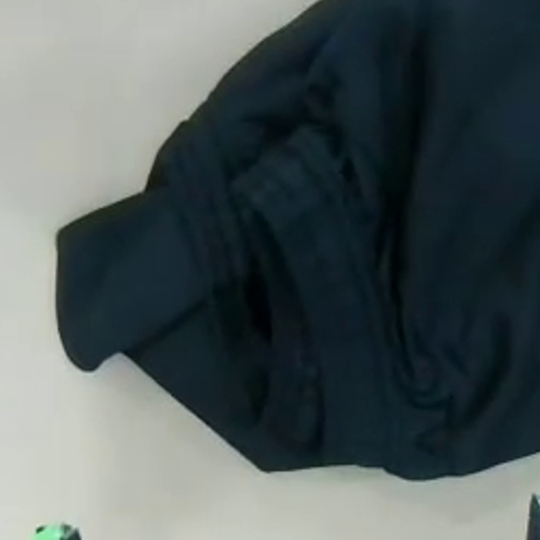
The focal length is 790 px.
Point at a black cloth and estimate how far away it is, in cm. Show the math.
Position in the image: (369, 262)
Edge pixels: (270, 36), (408, 476)
Size in pixels = √((408 - 270)² + (476 - 36)²) = 461 px
Actual size ≈ 20.1 cm
Distance from the camera = focal length × actual size / size in pixels = 790 × 20.1 / 461 = 34.4 cm
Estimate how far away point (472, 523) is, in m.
0.39
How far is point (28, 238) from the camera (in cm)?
38.3
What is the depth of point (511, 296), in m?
0.33
